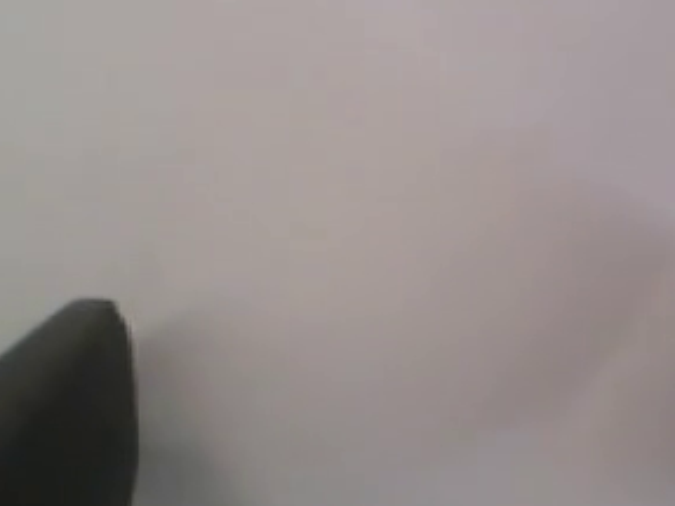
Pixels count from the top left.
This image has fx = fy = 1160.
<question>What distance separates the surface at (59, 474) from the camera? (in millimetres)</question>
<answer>105 mm</answer>
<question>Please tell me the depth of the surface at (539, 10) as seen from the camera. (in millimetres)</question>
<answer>130 mm</answer>
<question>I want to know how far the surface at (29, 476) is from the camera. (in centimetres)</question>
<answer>9.9 cm</answer>
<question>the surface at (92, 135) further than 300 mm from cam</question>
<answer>no</answer>
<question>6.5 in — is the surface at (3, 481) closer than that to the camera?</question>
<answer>yes</answer>
